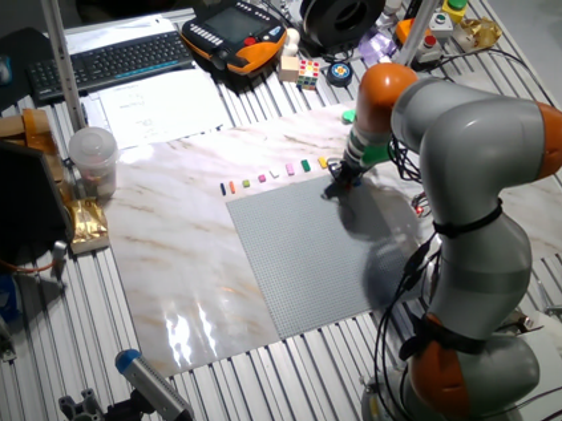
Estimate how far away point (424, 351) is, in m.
0.975
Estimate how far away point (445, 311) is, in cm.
95.5
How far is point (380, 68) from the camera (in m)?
1.192
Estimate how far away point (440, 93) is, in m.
1.010
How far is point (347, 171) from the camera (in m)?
1.525
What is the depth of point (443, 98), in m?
1.000
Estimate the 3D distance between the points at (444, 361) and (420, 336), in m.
0.058
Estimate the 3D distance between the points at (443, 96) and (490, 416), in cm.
52.9
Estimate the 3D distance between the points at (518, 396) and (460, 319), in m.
0.172
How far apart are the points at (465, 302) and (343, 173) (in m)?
0.675
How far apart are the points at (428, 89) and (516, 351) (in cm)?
46.1
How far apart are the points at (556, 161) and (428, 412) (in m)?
0.438
